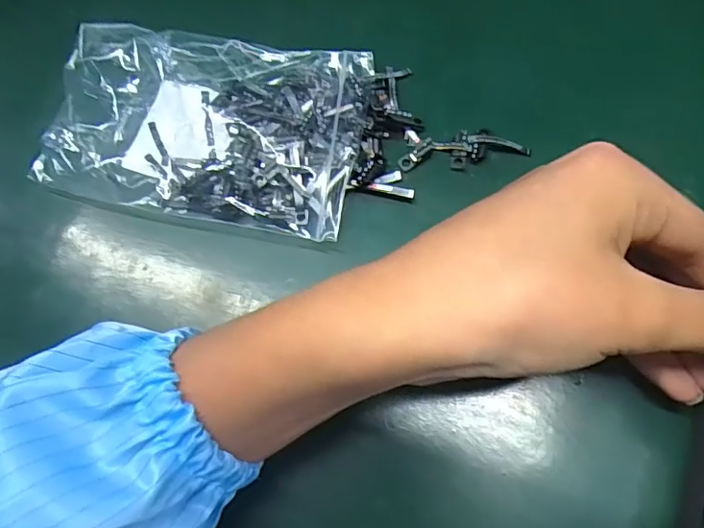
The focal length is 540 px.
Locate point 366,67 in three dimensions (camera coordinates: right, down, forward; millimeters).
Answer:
(7, -91, 250)

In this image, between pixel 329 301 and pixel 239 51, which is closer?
pixel 329 301

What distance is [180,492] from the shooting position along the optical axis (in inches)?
5.90

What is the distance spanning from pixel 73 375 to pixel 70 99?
15.3 cm

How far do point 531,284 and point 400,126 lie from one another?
122 millimetres

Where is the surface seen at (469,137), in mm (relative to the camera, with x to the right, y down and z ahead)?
(51, -55, 236)

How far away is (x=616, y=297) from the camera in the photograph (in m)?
0.15

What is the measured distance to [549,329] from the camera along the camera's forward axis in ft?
0.48

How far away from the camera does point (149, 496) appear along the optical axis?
14.0 centimetres

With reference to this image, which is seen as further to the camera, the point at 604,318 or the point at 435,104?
the point at 435,104

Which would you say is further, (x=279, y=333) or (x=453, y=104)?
(x=453, y=104)

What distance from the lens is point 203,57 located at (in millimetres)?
242

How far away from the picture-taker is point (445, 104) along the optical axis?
0.25m

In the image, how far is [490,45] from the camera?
0.26m

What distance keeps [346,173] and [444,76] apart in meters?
0.07

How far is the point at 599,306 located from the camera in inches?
5.81

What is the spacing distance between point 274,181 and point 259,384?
10.8cm

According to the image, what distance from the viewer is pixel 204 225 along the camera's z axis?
23.6 centimetres

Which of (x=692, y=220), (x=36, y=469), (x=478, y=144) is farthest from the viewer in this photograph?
(x=478, y=144)

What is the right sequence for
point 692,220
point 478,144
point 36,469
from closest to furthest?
point 36,469 < point 692,220 < point 478,144

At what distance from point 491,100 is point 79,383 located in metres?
0.20

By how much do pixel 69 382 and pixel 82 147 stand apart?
13.8 centimetres

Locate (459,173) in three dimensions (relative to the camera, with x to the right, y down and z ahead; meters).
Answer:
(0.047, -0.040, 0.237)
